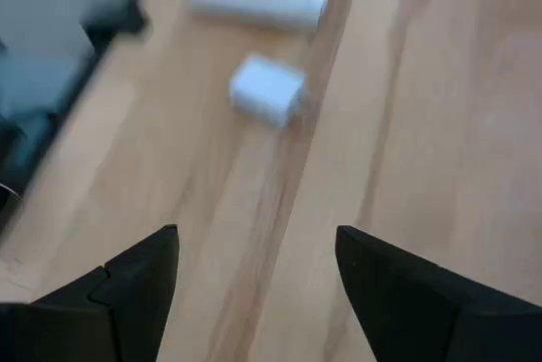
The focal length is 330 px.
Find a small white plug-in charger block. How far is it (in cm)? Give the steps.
Position in the image: (267, 81)
Opposite edges: (235, 73), (299, 102)
Span in the image = √((299 - 235)² + (102 - 73)²) = 70 px
Real span ≈ 5.0 cm
Depth = focal length · real span / span in the image = 330 · 5.0 / 70 = 23.6 cm
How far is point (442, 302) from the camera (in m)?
0.061
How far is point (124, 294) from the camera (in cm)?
6.4
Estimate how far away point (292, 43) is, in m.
0.263
